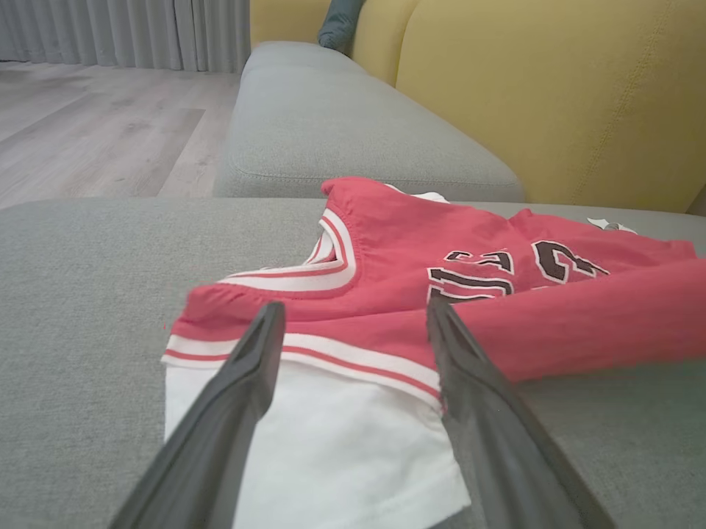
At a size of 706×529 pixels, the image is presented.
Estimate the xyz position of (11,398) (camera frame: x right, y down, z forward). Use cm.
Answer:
(-17.3, 6.8, 17.1)

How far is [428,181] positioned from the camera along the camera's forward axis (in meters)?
0.614

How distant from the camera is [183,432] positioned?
63 mm

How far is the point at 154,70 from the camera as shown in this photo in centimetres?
306.9

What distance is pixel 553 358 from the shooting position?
0.598 feet

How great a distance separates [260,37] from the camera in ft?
8.012

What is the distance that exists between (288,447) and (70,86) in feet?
10.076

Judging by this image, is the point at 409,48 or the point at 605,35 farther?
the point at 409,48

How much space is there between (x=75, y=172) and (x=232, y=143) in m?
0.980

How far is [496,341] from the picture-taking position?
18.4cm

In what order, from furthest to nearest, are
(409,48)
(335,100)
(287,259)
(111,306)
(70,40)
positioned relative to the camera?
(70,40), (409,48), (335,100), (287,259), (111,306)

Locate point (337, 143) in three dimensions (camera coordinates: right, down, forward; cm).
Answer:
(-2.6, -21.2, 63.9)

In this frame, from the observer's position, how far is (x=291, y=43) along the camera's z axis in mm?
2161

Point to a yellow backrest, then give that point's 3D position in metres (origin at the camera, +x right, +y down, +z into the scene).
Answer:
(582, 96), at (0.388, -0.285, 0.605)

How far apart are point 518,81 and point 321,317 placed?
77.8cm

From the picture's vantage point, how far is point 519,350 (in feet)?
0.602

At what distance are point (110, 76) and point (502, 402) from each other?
352.7 centimetres

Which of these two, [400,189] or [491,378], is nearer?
[491,378]
